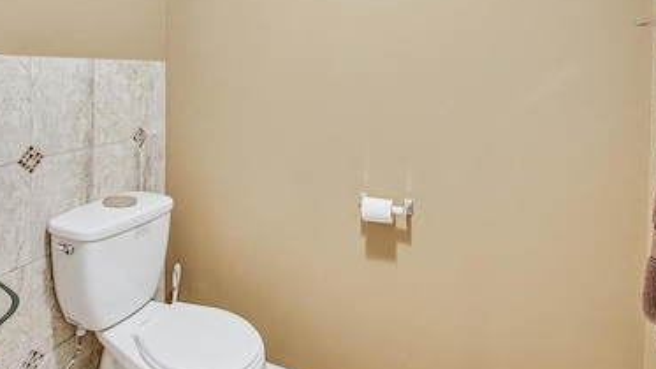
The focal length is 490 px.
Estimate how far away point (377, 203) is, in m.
1.685
